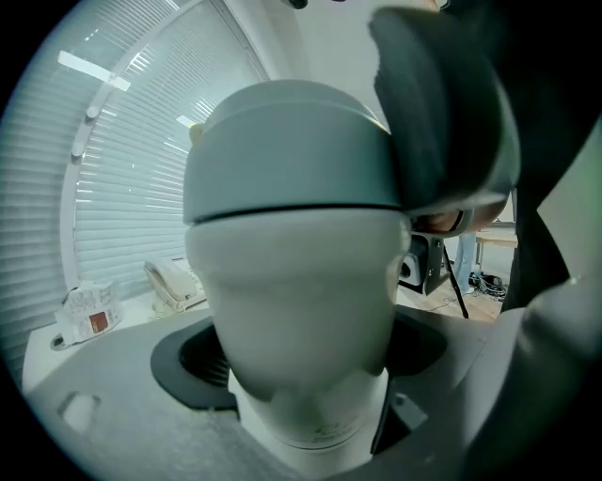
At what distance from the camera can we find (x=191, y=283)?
0.25 metres

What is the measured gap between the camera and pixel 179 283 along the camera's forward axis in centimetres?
22.5
